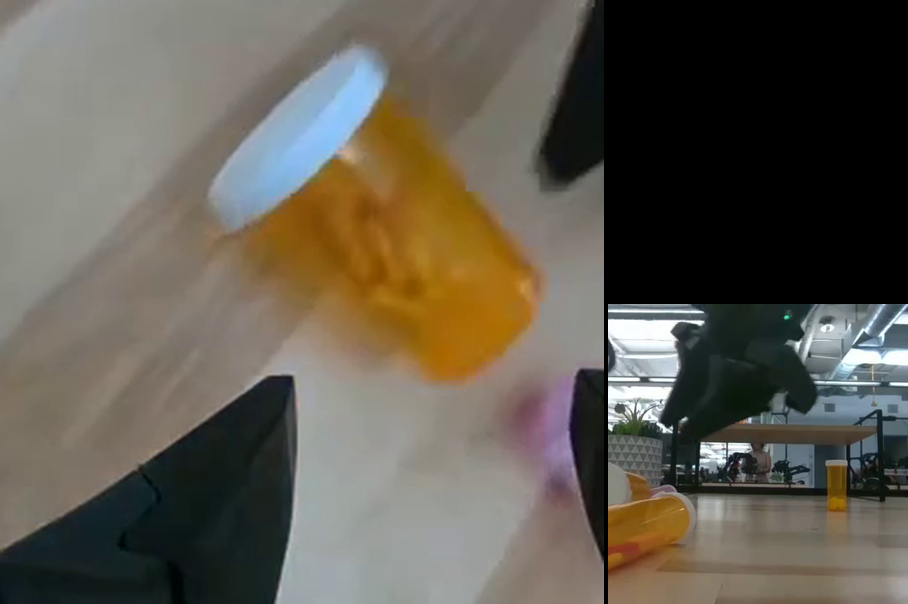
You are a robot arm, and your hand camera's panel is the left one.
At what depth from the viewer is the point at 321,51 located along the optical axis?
0.181m

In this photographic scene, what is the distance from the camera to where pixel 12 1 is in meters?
0.154

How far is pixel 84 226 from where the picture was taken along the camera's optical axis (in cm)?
15.7

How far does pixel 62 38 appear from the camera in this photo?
157 mm

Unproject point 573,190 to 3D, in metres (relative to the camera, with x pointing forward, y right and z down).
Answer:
(0.212, 0.080, -0.033)

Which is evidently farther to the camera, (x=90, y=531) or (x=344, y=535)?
(x=344, y=535)

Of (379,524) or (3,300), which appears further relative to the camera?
(379,524)

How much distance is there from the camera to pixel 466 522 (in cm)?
19.1

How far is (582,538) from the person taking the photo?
20.6 cm

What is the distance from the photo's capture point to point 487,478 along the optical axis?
19.4 centimetres

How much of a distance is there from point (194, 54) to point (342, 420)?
0.090m

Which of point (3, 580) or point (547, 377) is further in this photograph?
point (547, 377)

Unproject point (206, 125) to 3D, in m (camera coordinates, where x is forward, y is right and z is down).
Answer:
(0.168, -0.021, -0.039)

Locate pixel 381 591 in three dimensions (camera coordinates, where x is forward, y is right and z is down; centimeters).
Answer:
(18.0, 2.0, 6.9)

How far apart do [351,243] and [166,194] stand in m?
0.041

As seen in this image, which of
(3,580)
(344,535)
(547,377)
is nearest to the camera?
(3,580)

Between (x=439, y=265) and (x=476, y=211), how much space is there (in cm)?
1.7

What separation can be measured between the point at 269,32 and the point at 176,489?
0.432 feet

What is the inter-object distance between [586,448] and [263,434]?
0.044m

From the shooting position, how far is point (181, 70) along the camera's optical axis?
0.167m

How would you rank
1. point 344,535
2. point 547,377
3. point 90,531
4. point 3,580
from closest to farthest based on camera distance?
point 3,580 < point 90,531 < point 344,535 < point 547,377

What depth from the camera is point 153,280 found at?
162mm

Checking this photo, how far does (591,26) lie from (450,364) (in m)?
0.086
